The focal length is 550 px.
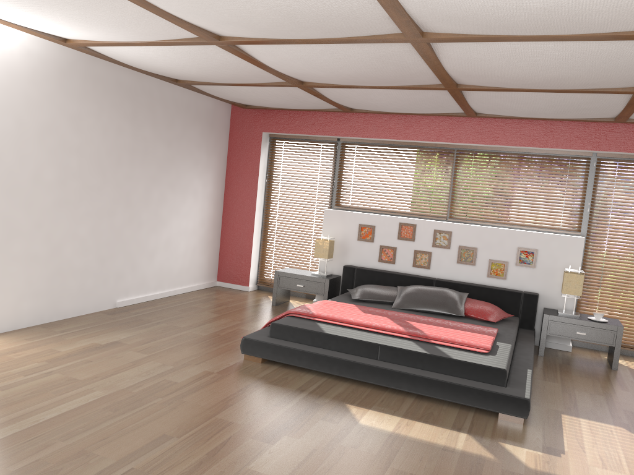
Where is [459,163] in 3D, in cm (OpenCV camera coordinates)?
(165, -86, 636)

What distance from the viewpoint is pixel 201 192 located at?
6888mm

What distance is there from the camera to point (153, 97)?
5863 millimetres

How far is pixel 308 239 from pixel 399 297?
73.8 inches

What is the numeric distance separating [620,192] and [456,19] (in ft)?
12.9

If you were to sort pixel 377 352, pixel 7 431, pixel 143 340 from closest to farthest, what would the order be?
pixel 7 431, pixel 377 352, pixel 143 340

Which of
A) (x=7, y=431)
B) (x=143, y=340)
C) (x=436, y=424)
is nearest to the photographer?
(x=7, y=431)

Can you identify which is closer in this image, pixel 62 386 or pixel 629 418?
pixel 62 386

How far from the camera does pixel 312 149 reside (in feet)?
23.2

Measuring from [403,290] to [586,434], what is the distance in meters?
2.37

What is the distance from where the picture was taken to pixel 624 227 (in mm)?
5803

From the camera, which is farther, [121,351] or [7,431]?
[121,351]

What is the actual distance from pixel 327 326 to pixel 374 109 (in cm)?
256

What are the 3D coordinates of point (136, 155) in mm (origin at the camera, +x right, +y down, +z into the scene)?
(-1883, -856, 5728)

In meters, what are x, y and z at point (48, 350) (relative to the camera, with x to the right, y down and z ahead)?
(-2.05, 0.87, 4.18)

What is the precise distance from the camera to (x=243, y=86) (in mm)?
5432

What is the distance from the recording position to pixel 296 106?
6.21 meters

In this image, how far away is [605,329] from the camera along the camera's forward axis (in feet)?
17.1

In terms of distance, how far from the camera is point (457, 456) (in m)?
3.09

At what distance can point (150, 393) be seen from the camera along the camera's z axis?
356cm

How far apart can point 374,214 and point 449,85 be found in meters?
2.31

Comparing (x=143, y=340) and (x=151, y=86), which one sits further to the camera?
(x=151, y=86)

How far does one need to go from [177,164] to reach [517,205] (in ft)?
12.8
